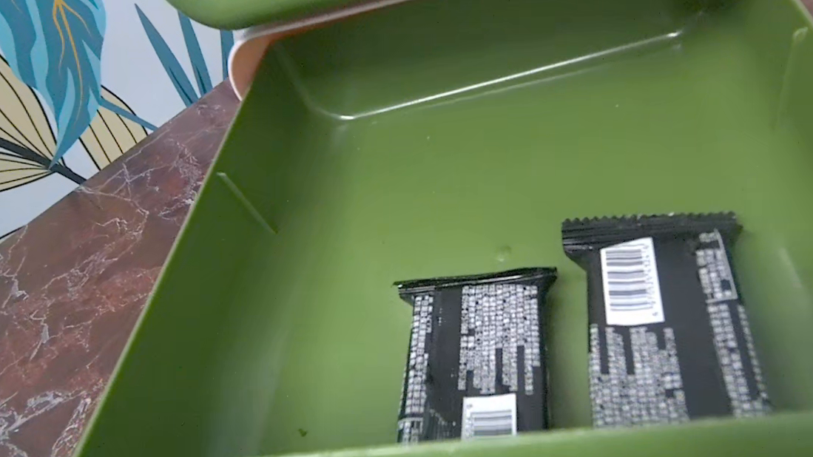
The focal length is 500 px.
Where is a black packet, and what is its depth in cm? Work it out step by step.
Location: (673, 367)
Endpoints: (589, 329), (742, 304)
Apparent size = √((742 − 589)² + (329 − 304)²) = 155 px
Physical size ≈ 3.9 cm
Depth = focal length × physical size / apparent size = 500 × 3.9 / 155 = 12.6 cm
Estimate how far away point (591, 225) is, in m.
0.158
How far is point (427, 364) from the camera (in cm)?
14.8
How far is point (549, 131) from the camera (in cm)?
20.4
